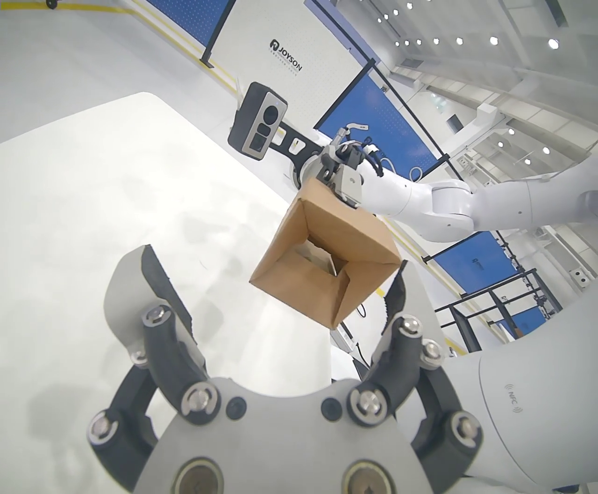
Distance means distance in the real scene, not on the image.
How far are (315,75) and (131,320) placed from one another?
3.013 meters

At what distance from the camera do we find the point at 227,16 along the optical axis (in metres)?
2.102

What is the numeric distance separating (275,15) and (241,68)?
596mm

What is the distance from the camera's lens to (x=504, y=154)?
4.439 meters

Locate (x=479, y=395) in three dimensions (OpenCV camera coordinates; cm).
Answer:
(29.9, 22.4, 32.1)

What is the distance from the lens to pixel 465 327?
1892 millimetres

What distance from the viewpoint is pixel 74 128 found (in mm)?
318

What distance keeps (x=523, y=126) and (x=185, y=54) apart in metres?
5.964

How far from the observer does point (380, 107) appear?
2.460 metres

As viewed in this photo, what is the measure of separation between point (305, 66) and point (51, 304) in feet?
9.708

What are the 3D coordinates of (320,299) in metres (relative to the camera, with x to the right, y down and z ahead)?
(0.029, 0.040, 0.185)

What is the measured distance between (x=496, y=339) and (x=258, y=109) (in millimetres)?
4846

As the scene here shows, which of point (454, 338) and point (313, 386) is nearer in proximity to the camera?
point (313, 386)

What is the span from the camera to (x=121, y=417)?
0.061 metres

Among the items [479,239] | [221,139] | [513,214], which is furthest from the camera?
[479,239]

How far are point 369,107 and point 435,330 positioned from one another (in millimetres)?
3049

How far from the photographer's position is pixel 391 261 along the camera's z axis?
14.7 centimetres

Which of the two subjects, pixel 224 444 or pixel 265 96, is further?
pixel 265 96

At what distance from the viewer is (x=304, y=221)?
15.8cm

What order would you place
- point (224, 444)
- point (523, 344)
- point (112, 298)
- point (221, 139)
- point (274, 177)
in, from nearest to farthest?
point (224, 444) → point (112, 298) → point (523, 344) → point (221, 139) → point (274, 177)

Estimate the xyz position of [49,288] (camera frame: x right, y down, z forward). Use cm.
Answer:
(-24.3, 3.8, 21.4)

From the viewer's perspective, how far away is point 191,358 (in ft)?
0.239

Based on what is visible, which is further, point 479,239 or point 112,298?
point 479,239
